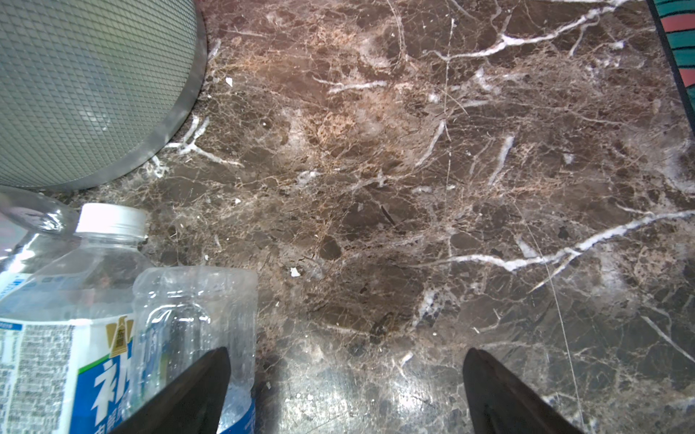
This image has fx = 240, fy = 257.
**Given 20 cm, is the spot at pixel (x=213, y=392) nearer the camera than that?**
yes

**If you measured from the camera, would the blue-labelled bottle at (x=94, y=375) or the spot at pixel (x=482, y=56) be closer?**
the blue-labelled bottle at (x=94, y=375)

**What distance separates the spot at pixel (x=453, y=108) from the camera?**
19.7 cm

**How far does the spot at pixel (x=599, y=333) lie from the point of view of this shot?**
16.9 cm

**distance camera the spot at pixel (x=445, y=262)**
17.8 cm

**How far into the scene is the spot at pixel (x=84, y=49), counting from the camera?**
13.5 cm

